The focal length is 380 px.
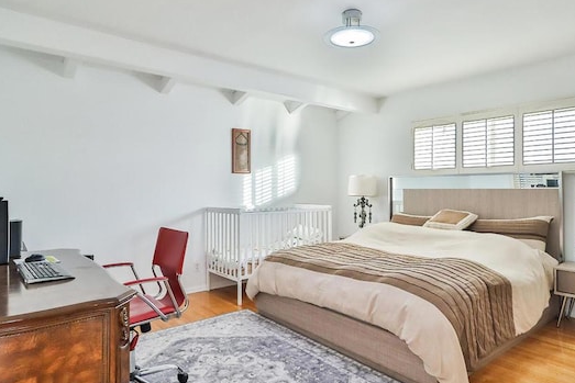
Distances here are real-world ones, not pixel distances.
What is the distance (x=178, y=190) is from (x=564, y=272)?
382 cm

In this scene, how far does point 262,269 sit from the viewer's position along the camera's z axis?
3.43 meters

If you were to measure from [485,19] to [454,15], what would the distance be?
0.81 feet

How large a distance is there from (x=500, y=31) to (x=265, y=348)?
3.05 m

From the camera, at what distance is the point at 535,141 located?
374 centimetres

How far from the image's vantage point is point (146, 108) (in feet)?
13.5

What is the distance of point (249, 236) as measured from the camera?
4.21 metres

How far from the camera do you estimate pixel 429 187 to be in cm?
458

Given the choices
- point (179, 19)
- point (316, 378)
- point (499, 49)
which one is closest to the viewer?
point (316, 378)

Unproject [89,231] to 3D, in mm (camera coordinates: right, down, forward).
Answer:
(-1928, 389, 3730)

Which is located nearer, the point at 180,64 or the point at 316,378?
the point at 316,378

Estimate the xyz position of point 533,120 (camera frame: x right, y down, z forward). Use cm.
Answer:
(243, -70, 375)

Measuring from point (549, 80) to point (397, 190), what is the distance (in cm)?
198

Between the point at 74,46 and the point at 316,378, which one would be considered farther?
the point at 74,46

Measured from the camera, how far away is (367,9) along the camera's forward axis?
8.68 ft

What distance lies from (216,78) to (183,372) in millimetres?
2581

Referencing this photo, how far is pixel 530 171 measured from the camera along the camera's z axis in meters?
3.75

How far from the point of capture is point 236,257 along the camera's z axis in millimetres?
3995

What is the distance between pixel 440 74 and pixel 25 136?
13.4ft

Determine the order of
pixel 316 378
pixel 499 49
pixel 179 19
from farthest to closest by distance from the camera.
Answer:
pixel 499 49, pixel 179 19, pixel 316 378

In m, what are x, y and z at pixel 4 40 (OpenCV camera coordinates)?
(-1.95, -1.05, 2.70)

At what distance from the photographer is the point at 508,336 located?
2478mm
